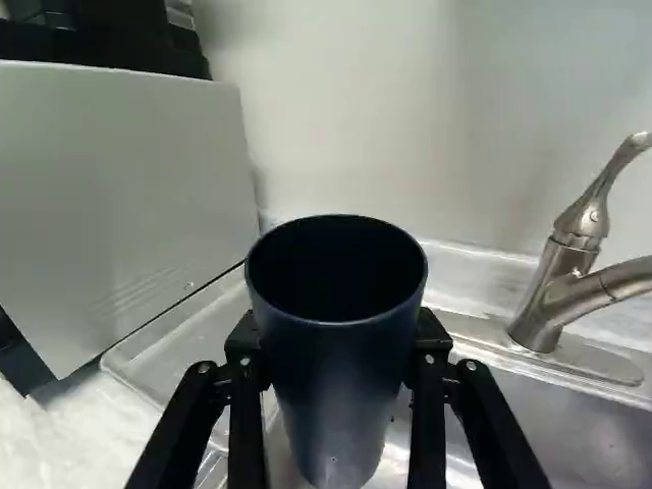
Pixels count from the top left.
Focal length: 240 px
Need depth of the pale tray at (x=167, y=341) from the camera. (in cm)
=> About 33.6cm
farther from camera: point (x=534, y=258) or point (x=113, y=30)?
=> Point (x=534, y=258)
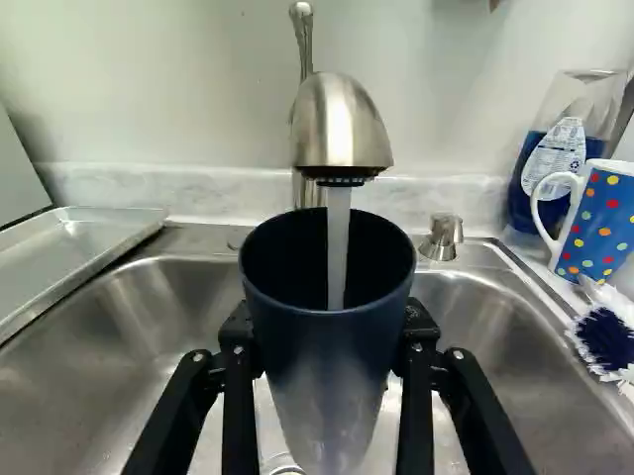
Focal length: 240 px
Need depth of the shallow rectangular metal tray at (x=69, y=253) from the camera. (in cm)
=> About 34.4cm
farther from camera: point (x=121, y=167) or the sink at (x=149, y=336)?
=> Point (x=121, y=167)
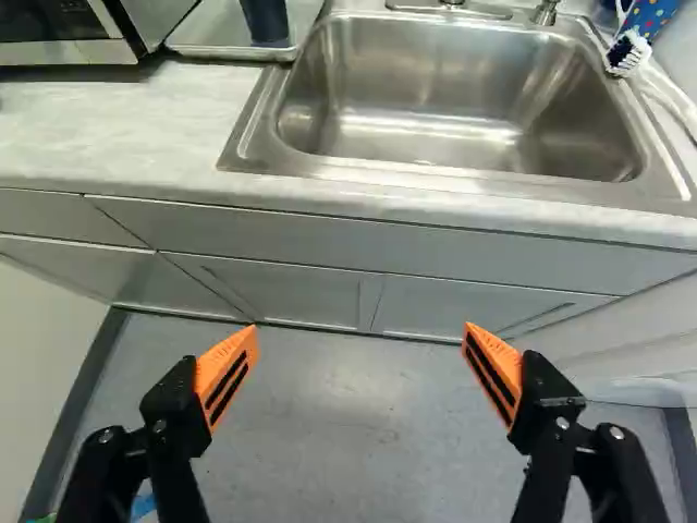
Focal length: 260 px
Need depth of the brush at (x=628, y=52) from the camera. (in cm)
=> About 39.1cm
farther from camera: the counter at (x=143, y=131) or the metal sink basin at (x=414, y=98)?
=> The metal sink basin
